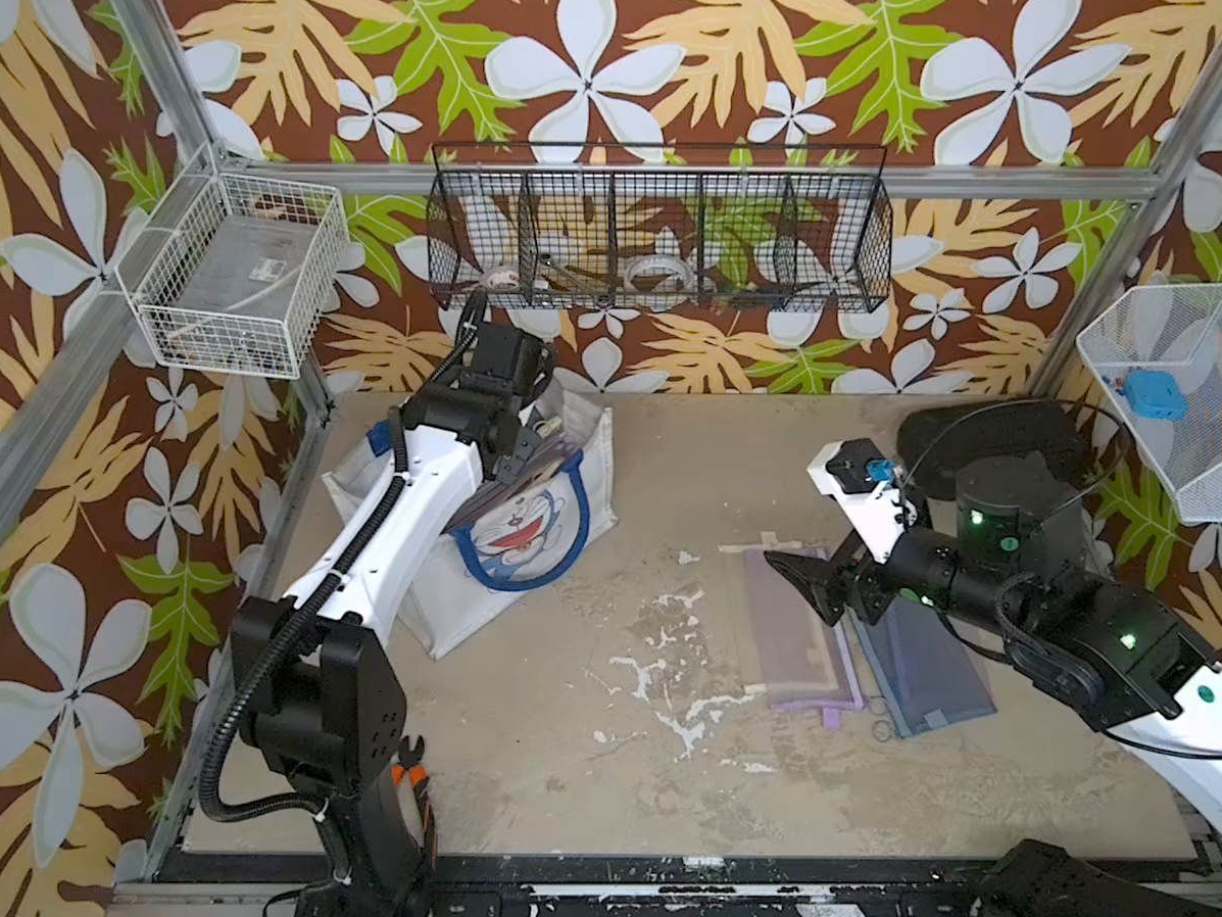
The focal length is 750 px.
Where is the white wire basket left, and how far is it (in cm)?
(221, 271), 87.6 cm
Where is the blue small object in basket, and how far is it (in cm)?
(1157, 391), 87.6 cm
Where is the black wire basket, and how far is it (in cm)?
(530, 225), 98.5 cm
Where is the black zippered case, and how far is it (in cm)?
(1051, 436), 110.4 cm
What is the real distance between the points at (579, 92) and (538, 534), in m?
0.537
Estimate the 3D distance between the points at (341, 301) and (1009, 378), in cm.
107.5
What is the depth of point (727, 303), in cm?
96.1
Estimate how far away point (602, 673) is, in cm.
93.6
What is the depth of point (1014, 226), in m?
1.030
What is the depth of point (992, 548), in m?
0.480
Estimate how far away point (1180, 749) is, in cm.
42.9
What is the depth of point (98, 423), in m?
0.758
